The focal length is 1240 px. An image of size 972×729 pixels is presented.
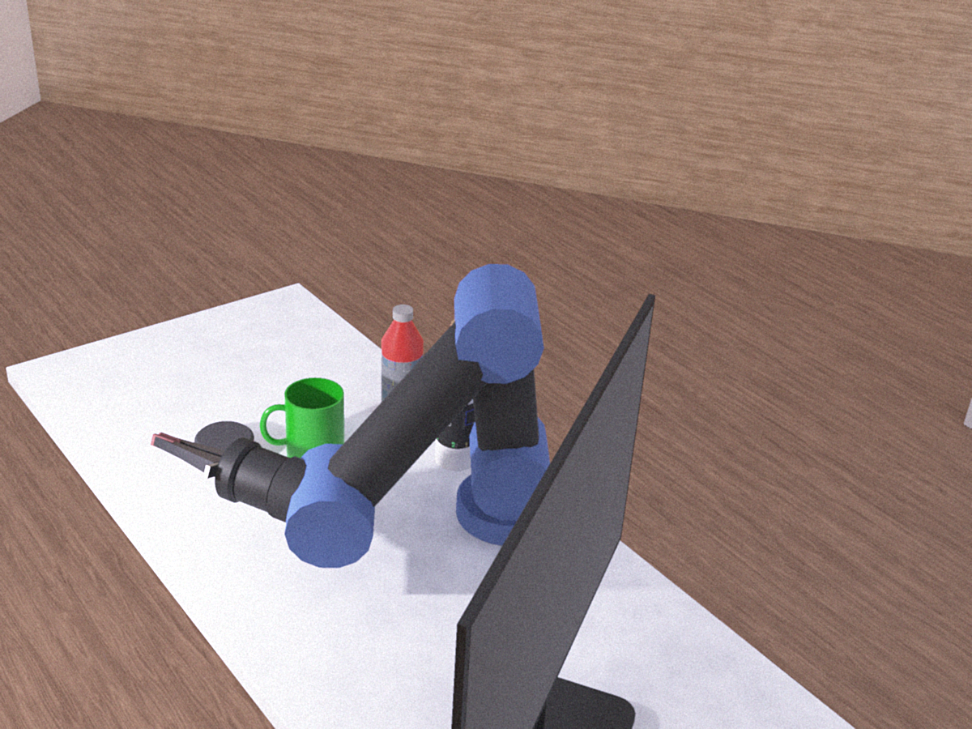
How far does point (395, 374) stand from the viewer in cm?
184.9

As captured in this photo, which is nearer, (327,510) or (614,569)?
(327,510)

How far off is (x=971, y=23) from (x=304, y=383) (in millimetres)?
2821

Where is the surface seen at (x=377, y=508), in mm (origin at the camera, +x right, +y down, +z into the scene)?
(-150, 199, 1714)

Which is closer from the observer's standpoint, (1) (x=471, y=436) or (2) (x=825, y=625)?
(1) (x=471, y=436)

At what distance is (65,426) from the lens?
6.035 feet

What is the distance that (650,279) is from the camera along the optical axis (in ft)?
12.656

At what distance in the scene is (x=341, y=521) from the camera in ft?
4.893

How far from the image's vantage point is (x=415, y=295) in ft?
12.127

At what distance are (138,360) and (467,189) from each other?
2.493 meters

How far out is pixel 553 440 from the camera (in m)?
3.100

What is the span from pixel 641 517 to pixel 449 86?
2058 mm

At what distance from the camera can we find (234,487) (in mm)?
1554

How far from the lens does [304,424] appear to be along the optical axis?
1.741 metres

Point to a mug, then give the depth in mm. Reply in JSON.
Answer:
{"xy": [309, 421], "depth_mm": 1738}

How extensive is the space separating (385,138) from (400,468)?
3.155 m

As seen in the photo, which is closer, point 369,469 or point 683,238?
point 369,469

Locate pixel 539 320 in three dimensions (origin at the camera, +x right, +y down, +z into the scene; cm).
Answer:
(6.5, -5.4, 151.4)
